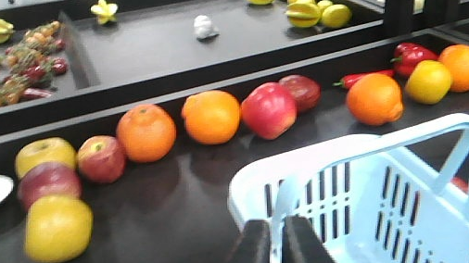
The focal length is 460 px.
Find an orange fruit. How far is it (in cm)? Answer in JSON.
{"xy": [145, 130], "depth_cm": 71.0}
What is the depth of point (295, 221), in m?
0.112
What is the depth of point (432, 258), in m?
0.457
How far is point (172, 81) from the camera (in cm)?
89.0
